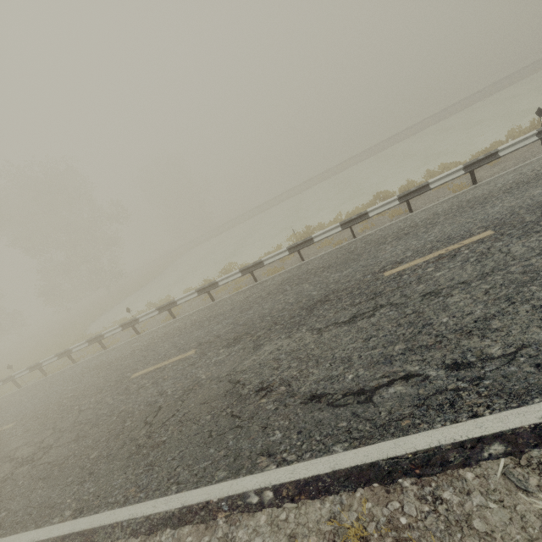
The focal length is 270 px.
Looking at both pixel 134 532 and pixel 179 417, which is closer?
pixel 134 532

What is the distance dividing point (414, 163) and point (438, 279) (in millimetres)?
18709

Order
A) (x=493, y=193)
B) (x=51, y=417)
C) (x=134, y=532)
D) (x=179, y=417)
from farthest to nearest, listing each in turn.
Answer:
(x=51, y=417), (x=493, y=193), (x=179, y=417), (x=134, y=532)

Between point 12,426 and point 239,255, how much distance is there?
14967mm

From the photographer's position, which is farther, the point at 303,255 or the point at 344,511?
the point at 303,255

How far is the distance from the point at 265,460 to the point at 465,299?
3793 millimetres

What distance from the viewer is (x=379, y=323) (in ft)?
15.4

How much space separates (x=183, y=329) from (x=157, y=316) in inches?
213

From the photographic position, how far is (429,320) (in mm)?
4230

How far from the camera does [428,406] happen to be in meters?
3.15

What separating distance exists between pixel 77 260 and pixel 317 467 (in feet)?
107

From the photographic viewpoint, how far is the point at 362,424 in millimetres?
3340

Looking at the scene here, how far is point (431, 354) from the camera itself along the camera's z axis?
3703 millimetres

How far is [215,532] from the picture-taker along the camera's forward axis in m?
3.20

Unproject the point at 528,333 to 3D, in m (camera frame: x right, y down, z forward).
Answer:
(3.14, 0.76, 3.31)

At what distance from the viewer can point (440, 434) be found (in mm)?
2852

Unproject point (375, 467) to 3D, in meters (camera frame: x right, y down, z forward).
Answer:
(1.12, 2.11, 2.90)

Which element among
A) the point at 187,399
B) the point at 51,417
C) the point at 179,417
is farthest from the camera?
the point at 51,417

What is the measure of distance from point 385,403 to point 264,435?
174 cm
